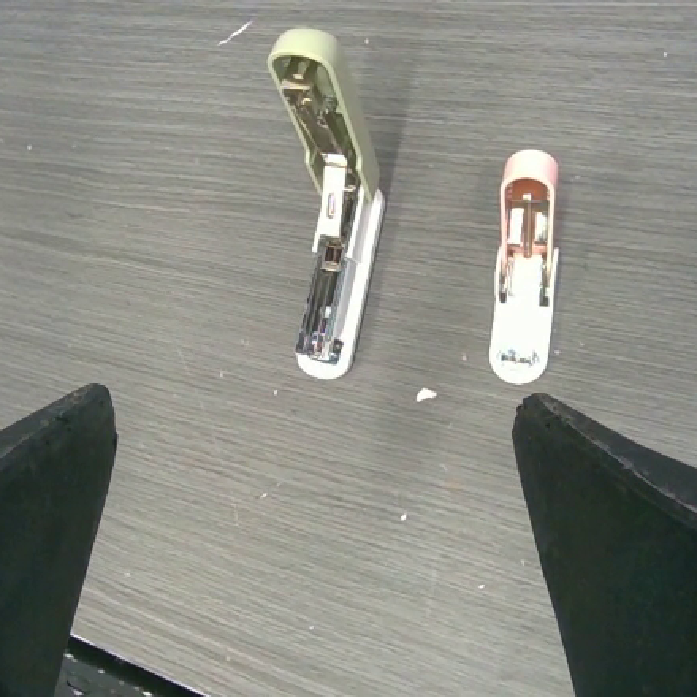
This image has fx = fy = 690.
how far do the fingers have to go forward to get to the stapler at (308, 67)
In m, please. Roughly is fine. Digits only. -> 0.17
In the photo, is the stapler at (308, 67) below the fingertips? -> no
